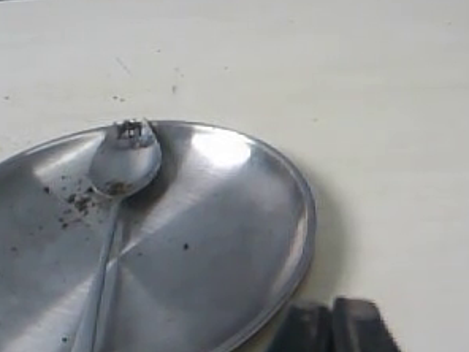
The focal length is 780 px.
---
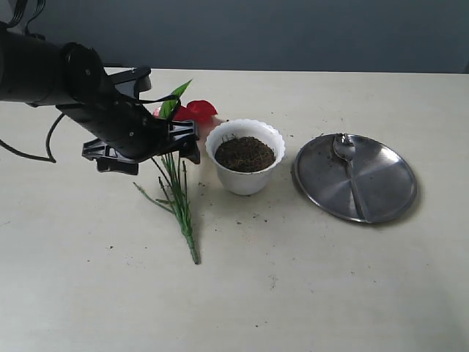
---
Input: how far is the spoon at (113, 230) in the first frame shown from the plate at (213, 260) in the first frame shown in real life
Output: 0.061 metres
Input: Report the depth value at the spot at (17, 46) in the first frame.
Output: 0.628 metres
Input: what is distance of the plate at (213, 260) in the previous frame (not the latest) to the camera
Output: 0.398 metres
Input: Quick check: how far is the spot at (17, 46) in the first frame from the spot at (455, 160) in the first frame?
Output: 0.360 metres
